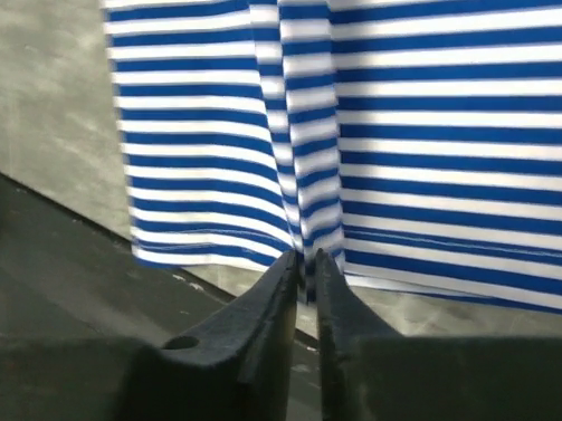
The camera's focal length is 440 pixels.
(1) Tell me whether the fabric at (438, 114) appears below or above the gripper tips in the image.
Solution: In the image, the fabric at (438, 114) is above the gripper tips.
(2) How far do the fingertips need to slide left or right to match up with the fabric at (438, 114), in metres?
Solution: Around 0.043 metres to the right.
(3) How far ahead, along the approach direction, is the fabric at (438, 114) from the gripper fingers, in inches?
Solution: 1.3 inches along the approach axis.
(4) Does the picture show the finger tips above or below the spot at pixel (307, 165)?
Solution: In the picture, the finger tips are below the spot at pixel (307, 165).
